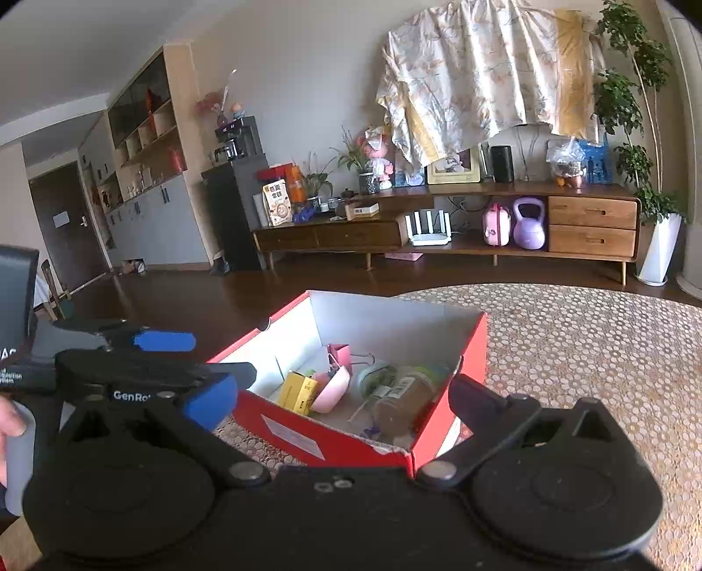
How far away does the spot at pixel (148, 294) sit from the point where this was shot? 2948 millimeters
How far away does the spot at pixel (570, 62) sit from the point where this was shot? 1058 millimeters
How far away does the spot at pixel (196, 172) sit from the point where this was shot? 2641 millimeters
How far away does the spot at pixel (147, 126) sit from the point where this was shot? 2719 millimeters
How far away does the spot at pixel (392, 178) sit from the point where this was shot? 1994 millimeters
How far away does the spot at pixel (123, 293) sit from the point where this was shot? 3244 millimeters
